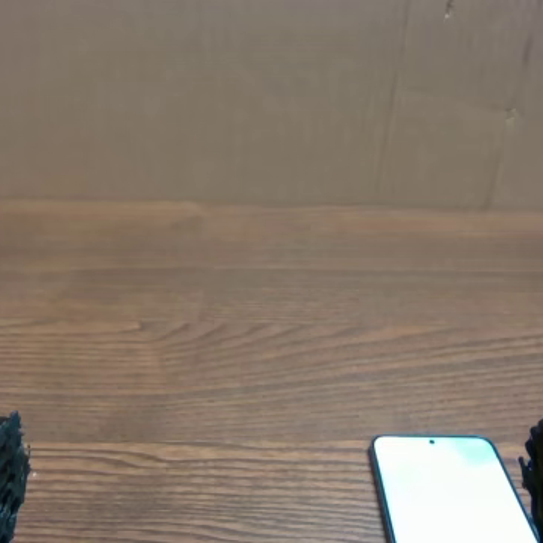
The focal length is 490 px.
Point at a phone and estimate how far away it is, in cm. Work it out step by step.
Location: (445, 489)
Edges: (377, 489), (513, 489)
Span in the image = 513 - 377 = 136 px
True span ≈ 7.6 cm
Depth = focal length × true span / span in the image = 490 × 7.6 / 136 = 27.4 cm
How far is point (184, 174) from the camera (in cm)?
60.6
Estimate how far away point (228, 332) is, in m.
0.394
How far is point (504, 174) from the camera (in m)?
0.616
